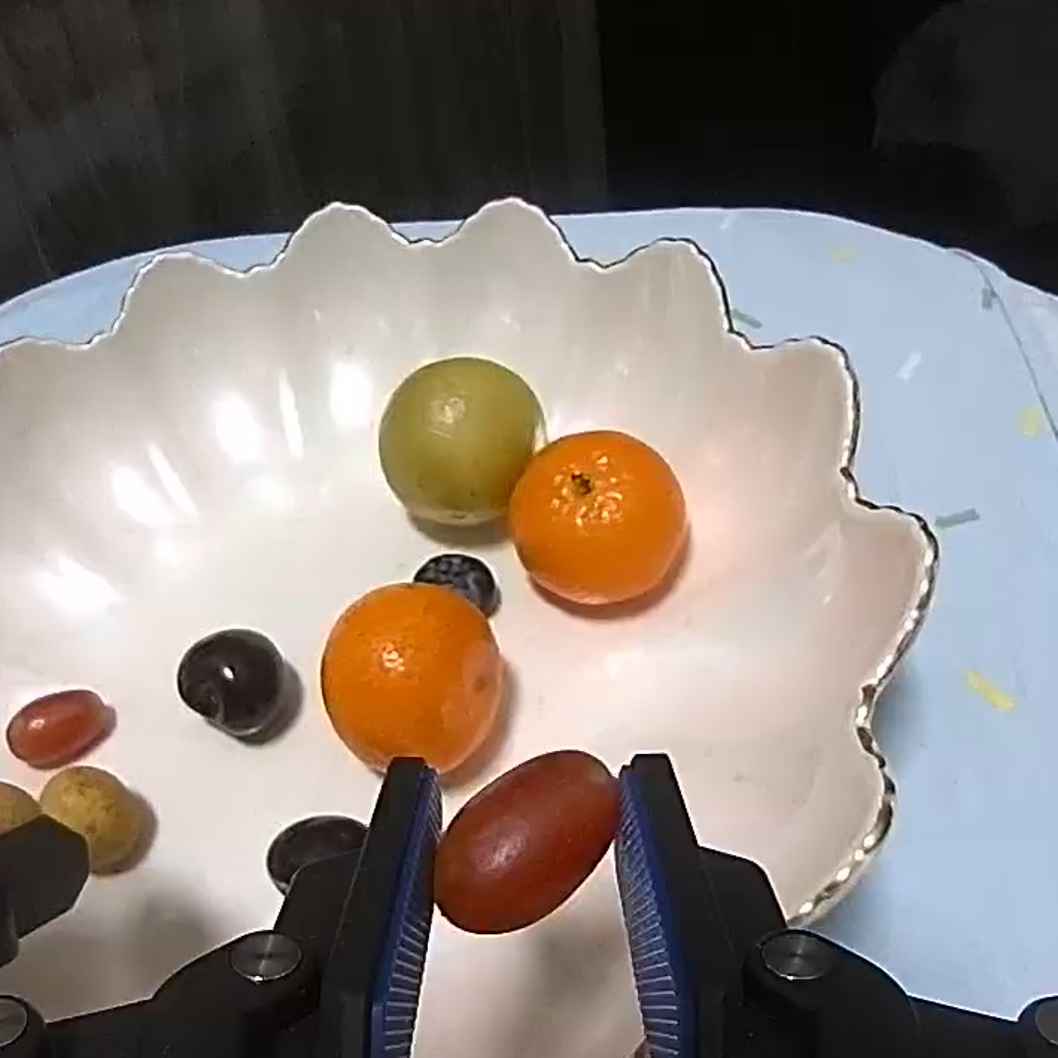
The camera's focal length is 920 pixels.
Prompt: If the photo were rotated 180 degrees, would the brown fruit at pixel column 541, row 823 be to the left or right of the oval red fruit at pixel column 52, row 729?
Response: left

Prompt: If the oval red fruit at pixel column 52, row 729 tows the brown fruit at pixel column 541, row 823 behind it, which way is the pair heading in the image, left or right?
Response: left

